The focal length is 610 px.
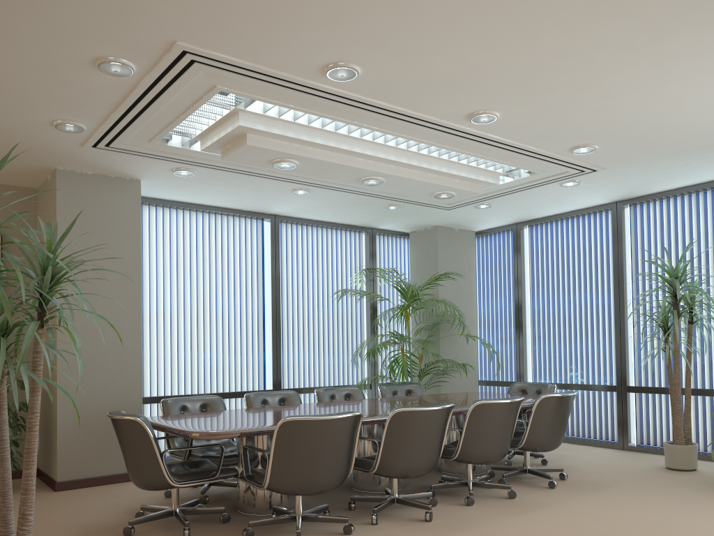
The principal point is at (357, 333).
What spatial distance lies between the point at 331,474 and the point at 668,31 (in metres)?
3.33

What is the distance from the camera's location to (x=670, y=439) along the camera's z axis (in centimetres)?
716

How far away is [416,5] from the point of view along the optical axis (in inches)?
125

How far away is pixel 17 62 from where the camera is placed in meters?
3.72

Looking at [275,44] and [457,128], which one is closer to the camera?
[275,44]

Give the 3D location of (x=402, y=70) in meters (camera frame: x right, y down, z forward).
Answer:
(0.29, -1.67, 3.91)

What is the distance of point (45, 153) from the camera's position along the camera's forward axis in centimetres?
540

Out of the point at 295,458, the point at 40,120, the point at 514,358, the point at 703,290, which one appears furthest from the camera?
the point at 514,358

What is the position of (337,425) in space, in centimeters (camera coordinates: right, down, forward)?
(-13, 60, 402)

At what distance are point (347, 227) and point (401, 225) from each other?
2.56 ft

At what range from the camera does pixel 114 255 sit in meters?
6.10

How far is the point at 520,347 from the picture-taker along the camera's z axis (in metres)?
8.70

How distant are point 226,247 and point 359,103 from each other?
146 inches

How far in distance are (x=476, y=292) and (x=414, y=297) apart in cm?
170

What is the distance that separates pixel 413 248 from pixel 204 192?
351cm

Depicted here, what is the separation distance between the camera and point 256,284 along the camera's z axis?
7956 millimetres

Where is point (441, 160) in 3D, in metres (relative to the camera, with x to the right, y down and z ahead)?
(0.80, -1.63, 5.78)

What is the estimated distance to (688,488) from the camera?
5.42 meters

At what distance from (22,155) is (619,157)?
5.44 metres

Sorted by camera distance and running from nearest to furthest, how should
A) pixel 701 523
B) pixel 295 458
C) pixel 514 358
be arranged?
pixel 295 458, pixel 701 523, pixel 514 358

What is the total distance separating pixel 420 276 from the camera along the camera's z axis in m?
9.12

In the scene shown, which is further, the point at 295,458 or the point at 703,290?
the point at 703,290
